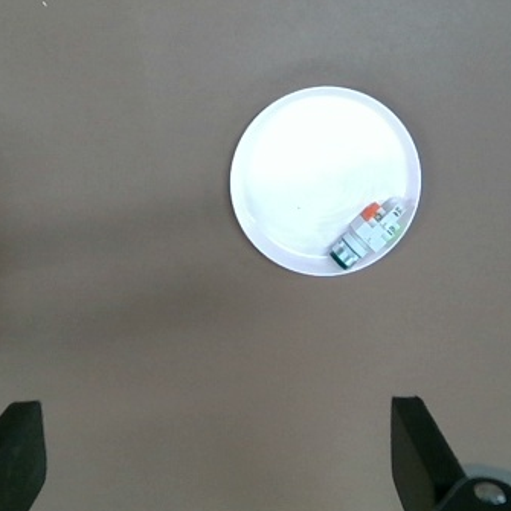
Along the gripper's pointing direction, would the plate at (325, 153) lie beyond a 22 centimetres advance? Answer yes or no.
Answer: Yes.
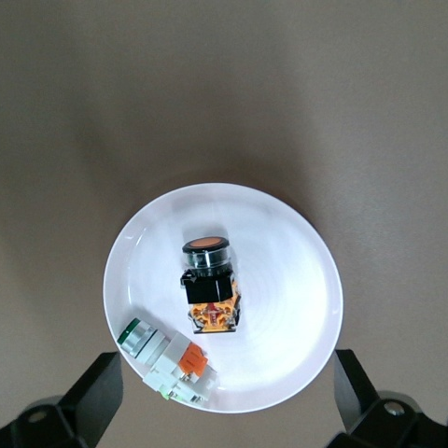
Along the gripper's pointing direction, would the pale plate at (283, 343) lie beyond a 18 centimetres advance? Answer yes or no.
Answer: No.
